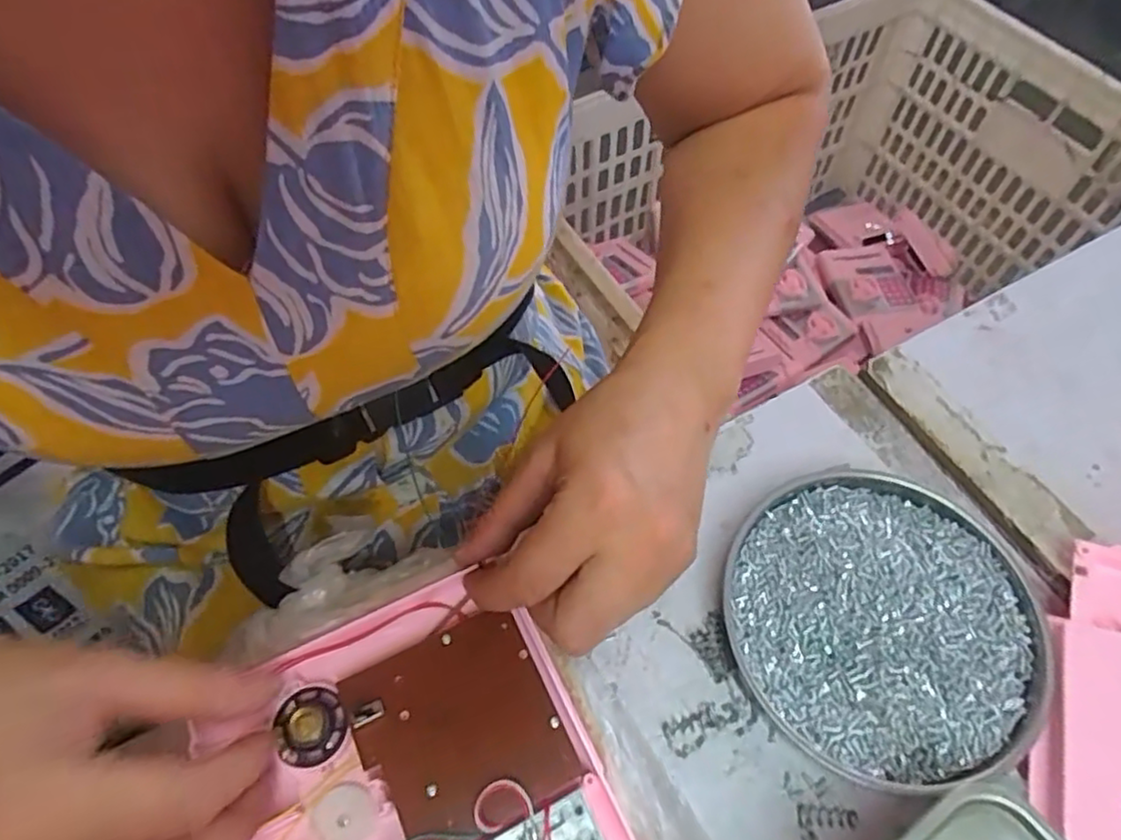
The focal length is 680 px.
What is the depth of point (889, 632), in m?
0.297
